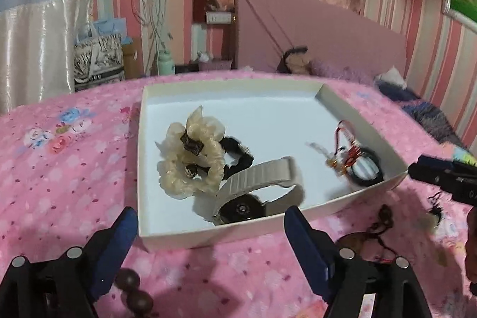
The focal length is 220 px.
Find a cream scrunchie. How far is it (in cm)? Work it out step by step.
Pixel: (209, 131)
Endpoints: (191, 195), (193, 111)
Apparent size = √((193 − 191)² + (195 − 111)²) = 84 px
Real size ≈ 8.3 cm
Depth = focal length × real size / apparent size = 220 × 8.3 / 84 = 21.7 cm
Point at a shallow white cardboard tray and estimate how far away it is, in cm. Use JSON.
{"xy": [275, 116], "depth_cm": 31.8}
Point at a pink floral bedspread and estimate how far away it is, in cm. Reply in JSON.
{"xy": [48, 177], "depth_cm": 20.0}
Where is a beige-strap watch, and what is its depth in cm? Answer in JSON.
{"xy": [234, 205], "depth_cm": 17.9}
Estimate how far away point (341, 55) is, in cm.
126.0
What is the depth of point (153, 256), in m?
0.157
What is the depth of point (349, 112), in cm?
31.0
